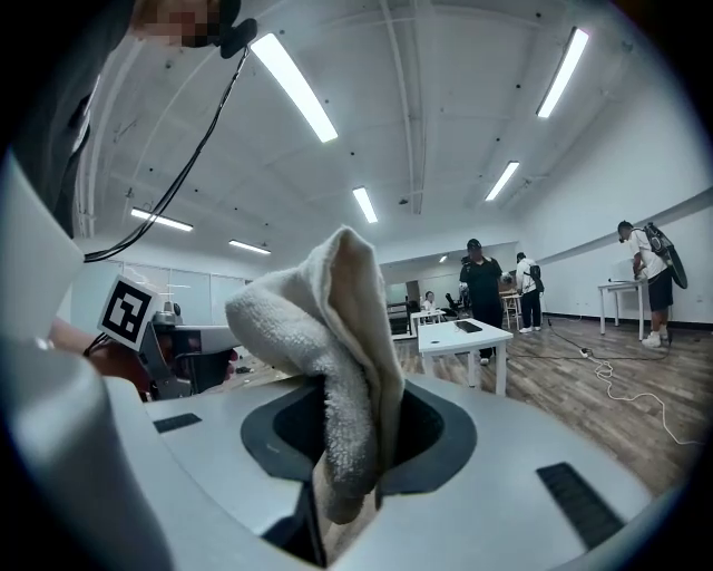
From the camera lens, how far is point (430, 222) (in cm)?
430.1

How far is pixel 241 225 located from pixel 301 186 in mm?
2192

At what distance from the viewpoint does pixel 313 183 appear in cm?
312.9

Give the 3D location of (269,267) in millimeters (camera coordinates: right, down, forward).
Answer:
(-3204, -681, 5607)

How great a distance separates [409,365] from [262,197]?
449.8 centimetres

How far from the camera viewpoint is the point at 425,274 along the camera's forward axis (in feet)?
19.506

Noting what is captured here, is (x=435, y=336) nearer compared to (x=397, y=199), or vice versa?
(x=435, y=336)

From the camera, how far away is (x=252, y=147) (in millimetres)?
2003

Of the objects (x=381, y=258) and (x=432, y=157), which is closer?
(x=432, y=157)

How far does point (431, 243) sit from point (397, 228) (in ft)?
3.456

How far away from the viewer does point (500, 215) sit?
11.922ft

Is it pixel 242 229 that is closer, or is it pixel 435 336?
pixel 435 336

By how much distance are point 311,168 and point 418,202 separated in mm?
2651

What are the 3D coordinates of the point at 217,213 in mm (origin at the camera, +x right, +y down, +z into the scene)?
(-3408, -1761, 3192)

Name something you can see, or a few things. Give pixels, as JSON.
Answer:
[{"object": "cloth", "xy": [334, 335]}]

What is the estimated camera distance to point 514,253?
3.890m

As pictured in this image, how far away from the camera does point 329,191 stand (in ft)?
11.239

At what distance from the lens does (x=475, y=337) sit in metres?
0.961
